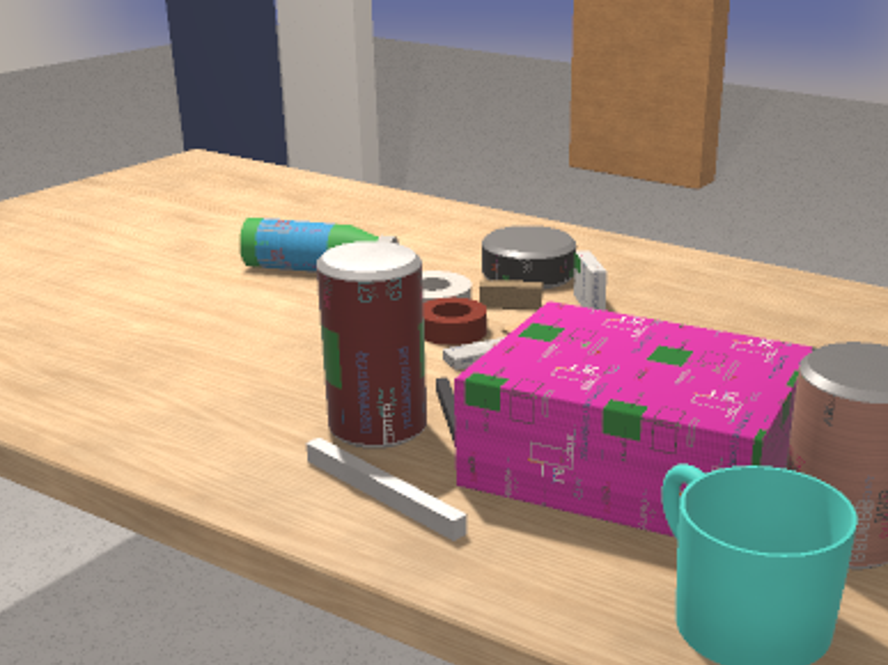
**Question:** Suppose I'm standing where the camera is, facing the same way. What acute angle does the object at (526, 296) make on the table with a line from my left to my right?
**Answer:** 5 deg.

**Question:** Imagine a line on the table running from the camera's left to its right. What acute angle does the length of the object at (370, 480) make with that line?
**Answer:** 47 deg.

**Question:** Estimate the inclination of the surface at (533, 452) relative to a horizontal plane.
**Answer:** 90 deg.

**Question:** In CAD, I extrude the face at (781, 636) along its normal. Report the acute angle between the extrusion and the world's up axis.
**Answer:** 87 deg.

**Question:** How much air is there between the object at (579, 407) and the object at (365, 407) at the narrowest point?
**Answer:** 5.1 centimetres.

